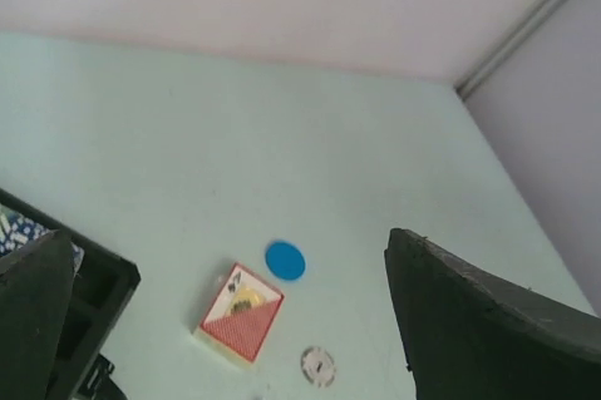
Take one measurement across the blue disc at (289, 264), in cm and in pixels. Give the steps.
Physical span ≈ 5.1 cm
Edges: (270, 245), (301, 276)
Span in the image = √((301 - 270)² + (276 - 245)²) = 44 px
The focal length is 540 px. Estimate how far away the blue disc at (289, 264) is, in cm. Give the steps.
Depth = focal length × physical span / span in the image = 540 × 5.1 / 44 = 62.6 cm
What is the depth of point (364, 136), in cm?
84.9
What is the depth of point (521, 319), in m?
0.083
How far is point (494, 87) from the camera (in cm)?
101.6
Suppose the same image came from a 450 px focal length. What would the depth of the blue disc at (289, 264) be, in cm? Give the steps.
Depth = focal length × physical span / span in the image = 450 × 5.1 / 44 = 52.2 cm
